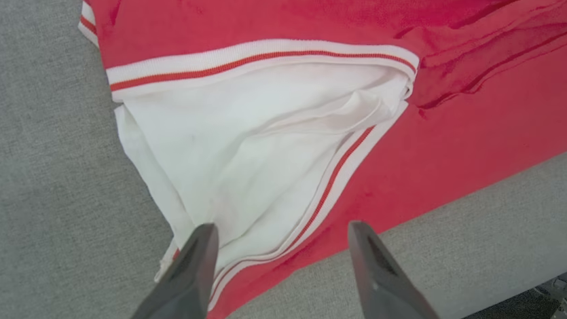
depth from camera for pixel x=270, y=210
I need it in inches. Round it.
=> 8
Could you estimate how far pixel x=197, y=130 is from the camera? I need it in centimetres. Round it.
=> 20
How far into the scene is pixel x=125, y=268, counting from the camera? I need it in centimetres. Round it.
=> 20
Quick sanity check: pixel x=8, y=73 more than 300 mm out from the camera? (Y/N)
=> N
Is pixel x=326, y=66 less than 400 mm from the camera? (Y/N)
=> Y
